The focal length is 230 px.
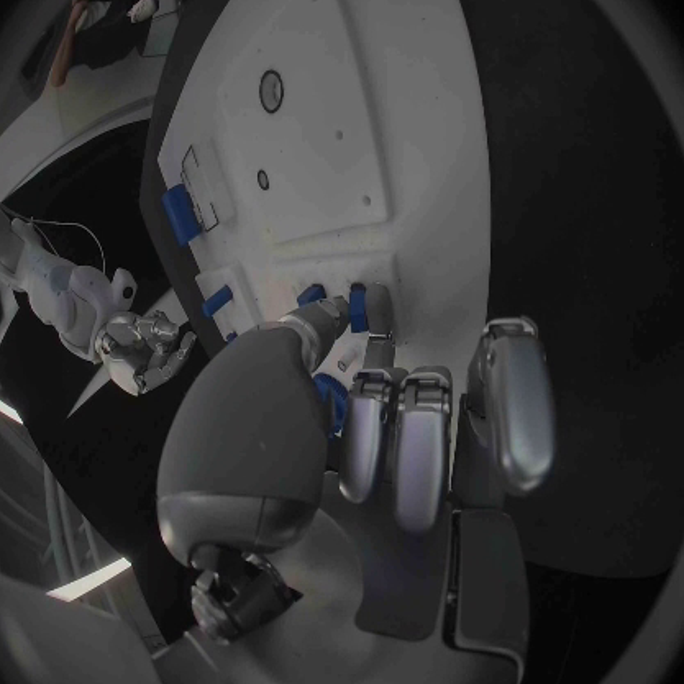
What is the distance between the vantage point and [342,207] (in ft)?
0.396

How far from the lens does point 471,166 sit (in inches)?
3.13

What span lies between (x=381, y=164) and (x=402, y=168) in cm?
1.1

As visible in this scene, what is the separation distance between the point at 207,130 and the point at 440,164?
0.215m

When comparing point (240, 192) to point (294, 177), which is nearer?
point (294, 177)

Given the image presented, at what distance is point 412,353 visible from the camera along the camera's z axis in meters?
0.155

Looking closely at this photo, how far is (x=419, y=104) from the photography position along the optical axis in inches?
3.04

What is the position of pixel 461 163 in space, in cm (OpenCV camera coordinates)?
(5.4, -6.5, 8.1)

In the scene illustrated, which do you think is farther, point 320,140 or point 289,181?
point 289,181

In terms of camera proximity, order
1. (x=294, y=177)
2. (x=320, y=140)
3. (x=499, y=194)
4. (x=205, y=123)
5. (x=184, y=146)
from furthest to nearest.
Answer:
(x=184, y=146)
(x=205, y=123)
(x=294, y=177)
(x=320, y=140)
(x=499, y=194)

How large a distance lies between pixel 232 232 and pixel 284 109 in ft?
0.461

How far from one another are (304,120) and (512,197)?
11.2 cm

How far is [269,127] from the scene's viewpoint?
0.116m

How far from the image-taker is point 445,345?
0.136m

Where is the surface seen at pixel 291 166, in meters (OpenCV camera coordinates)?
(-0.032, -0.090, 0.124)

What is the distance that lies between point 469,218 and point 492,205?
0.013 m

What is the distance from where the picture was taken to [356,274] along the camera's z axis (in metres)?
0.138

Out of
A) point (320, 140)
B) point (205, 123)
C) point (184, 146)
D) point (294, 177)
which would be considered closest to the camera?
point (320, 140)

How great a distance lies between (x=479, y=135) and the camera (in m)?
0.070

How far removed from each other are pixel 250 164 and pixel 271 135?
0.033 metres

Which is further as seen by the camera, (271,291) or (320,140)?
(271,291)

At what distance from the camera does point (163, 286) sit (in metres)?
1.069

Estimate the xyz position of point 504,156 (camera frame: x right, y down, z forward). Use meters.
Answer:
(0.070, -0.064, 0.069)
